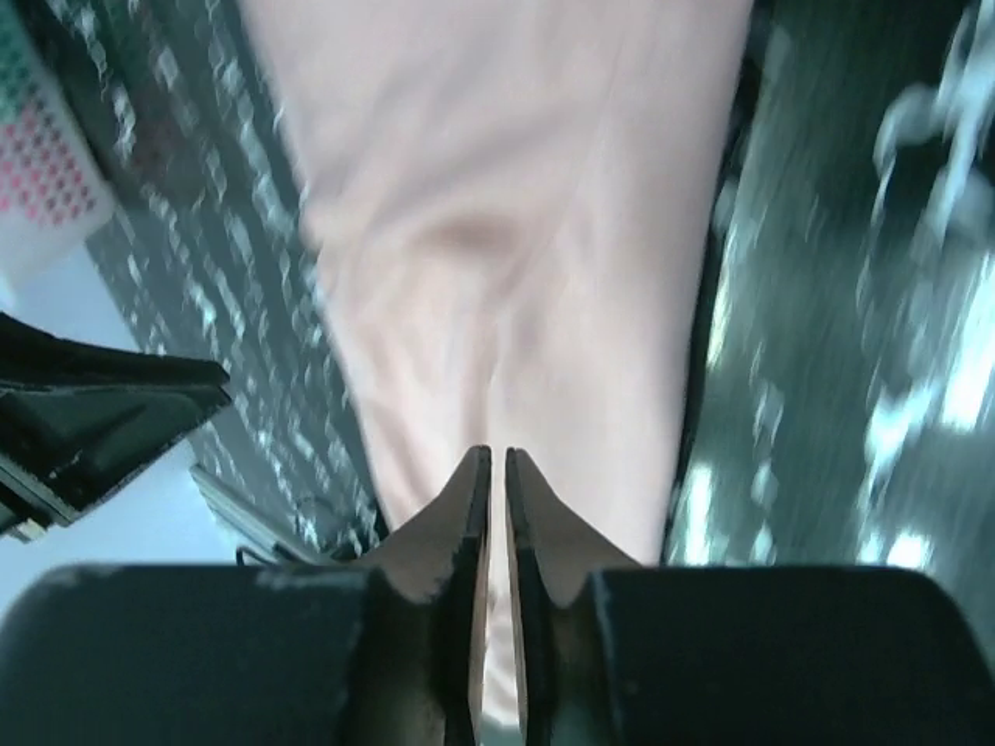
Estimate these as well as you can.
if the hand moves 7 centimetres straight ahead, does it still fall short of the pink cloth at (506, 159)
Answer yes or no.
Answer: yes
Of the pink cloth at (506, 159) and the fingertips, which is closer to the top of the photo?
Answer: the pink cloth at (506, 159)
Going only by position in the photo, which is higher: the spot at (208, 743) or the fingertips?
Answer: the fingertips
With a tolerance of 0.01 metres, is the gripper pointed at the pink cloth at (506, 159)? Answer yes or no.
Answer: no
